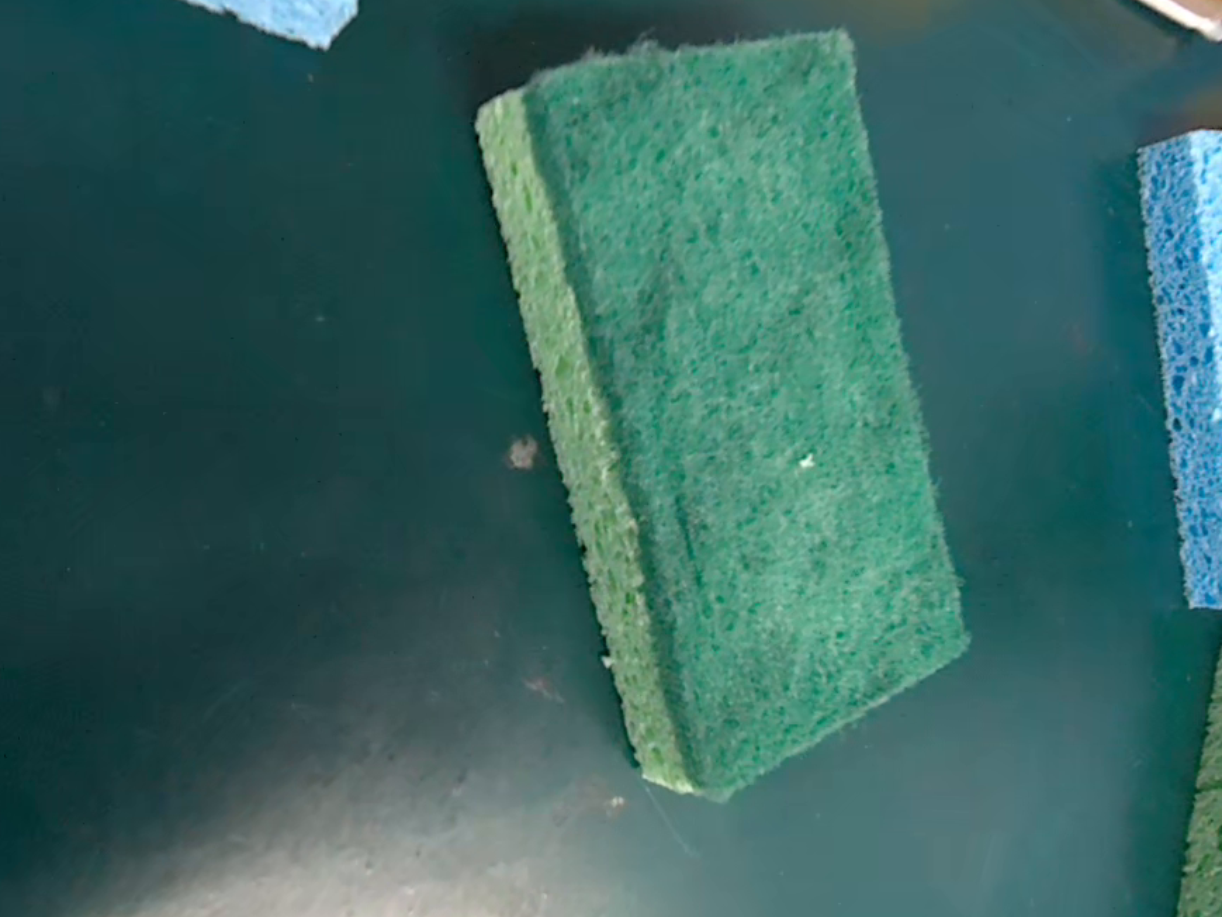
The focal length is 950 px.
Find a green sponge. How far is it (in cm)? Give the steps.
Position in the image: (682, 177)
Edge pixels: (656, 50), (800, 749)
Apparent size = sqrt((800 - 656)^2 + (749 - 50)^2) = 714 px
True size: about 11.2 cm
Distance from the camera = focal length * true size / apparent size = 950 * 11.2 / 714 = 14.9 cm
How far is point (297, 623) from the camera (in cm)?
14.5
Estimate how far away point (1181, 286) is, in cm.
24.6
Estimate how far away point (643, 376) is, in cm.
15.0
